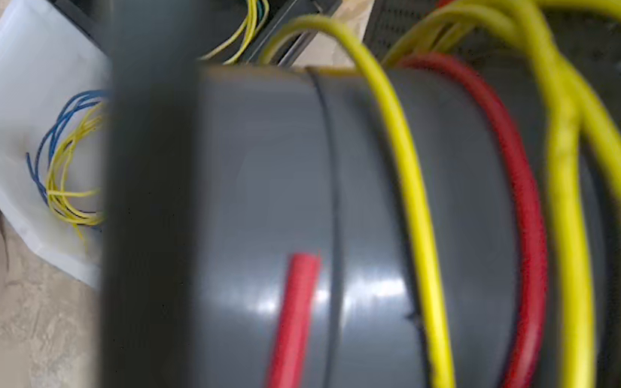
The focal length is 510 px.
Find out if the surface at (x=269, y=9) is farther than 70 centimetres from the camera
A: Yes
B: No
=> B
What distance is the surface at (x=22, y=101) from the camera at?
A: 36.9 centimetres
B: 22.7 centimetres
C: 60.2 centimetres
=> A
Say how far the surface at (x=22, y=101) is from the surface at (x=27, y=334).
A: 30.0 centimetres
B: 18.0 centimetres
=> B
